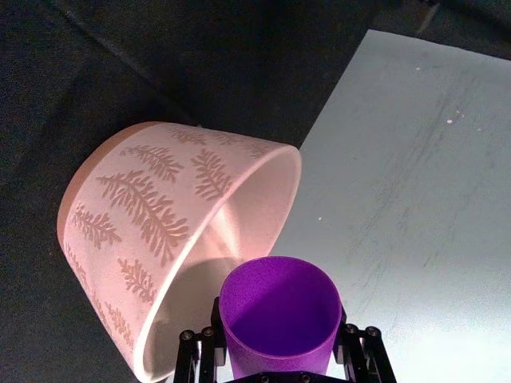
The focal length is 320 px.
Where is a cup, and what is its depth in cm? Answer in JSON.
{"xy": [172, 203], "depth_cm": 11.5}
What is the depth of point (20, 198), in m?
0.131
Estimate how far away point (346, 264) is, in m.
0.682
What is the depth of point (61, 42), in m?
0.114
